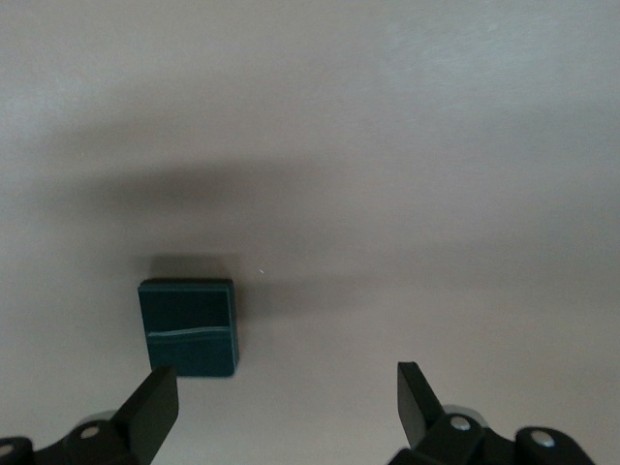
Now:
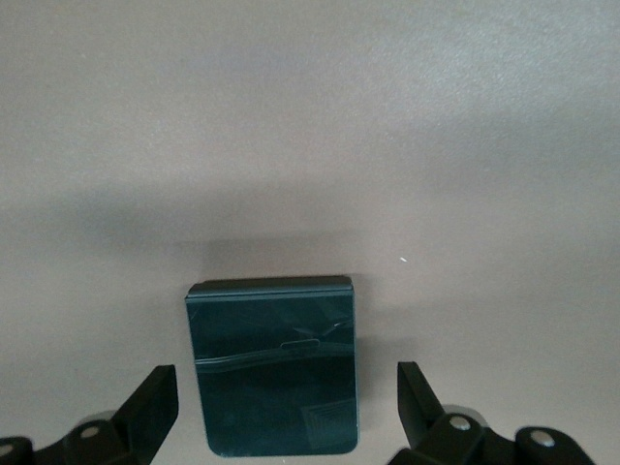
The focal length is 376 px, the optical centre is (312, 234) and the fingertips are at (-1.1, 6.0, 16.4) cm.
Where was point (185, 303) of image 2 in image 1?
[138, 292]
